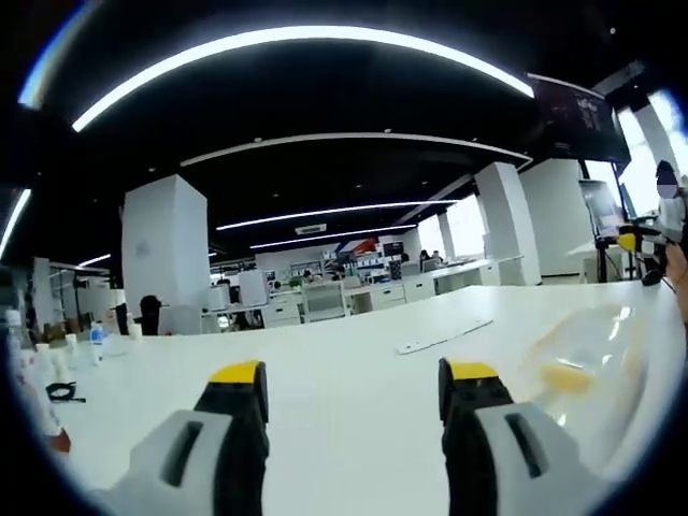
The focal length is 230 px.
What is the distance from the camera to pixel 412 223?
17.766 feet

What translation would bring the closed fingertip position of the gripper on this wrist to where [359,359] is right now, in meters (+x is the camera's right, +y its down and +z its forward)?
(0.026, 0.188, 0.365)

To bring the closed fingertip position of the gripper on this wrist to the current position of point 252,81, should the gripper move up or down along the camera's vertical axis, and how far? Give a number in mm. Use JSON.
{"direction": "up", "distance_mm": 1739}

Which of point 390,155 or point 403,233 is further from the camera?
point 403,233

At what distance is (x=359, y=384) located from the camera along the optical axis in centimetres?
36.4

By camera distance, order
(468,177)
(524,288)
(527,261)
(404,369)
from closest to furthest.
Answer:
(404,369)
(524,288)
(527,261)
(468,177)

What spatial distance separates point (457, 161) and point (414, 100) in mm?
1939

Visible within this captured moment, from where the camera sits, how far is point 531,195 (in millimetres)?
3546

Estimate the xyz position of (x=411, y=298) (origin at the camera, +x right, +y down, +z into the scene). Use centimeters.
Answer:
(69.8, 47.0, 248.4)

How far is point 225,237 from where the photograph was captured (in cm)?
483.1

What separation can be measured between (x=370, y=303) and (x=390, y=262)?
1153 millimetres

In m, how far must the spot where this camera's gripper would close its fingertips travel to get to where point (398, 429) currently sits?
0.196

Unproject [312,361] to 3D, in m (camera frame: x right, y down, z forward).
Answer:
(-0.092, 0.259, 0.514)

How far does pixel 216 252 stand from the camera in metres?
4.865

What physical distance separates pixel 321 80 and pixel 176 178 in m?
2.197

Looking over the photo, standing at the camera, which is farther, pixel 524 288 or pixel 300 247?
pixel 300 247

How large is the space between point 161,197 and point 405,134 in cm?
334.0

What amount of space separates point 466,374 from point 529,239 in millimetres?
4667

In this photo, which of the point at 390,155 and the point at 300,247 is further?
the point at 300,247

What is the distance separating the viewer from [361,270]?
16.698ft

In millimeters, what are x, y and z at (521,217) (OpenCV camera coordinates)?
(3256, -740, 3341)

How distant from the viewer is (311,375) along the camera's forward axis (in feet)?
1.409

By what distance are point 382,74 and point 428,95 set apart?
67.9 centimetres

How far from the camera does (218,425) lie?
4.7 centimetres

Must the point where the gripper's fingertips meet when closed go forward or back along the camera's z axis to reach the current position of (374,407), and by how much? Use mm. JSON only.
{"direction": "forward", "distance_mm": 154}

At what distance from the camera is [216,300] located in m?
2.231

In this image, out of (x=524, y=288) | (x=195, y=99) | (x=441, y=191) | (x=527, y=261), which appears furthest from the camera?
(x=441, y=191)
